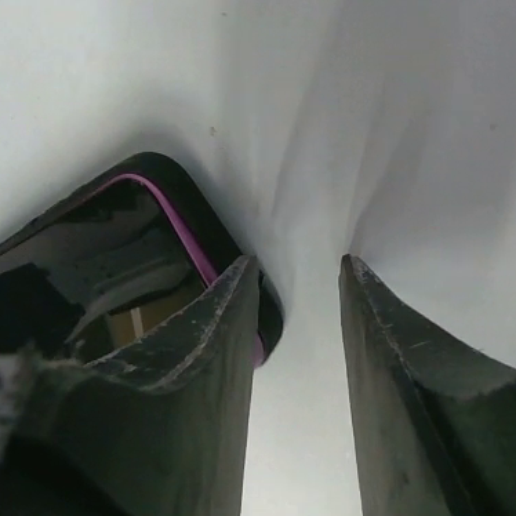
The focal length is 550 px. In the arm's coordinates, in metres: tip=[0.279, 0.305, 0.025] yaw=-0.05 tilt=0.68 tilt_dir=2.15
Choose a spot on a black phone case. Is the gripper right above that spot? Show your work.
Black phone case: at (156, 169)
Spot straight below the gripper: (311, 244)
Error right in the image ~ -0.045 m
Error up in the image ~ 0.021 m
Image right, in the arm's axes = (cos(yaw), sin(yaw)) = (cos(-0.05), sin(-0.05)) = (0.999, -0.050)
Image up, in the arm's axes = (-sin(yaw), cos(yaw)) = (0.050, 0.999)
Move = error right * image right + error up * image up = -0.045 * (0.999, -0.050) + 0.021 * (0.050, 0.999) = (-0.044, 0.023) m
Goal = tip + move = (0.279, 0.305) + (-0.044, 0.023) = (0.235, 0.328) m
Length of the move = sqrt((-0.044)**2 + 0.023**2) = 0.050 m
Lined up (within 0.02 m)? 0.050 >= 0.02, so no
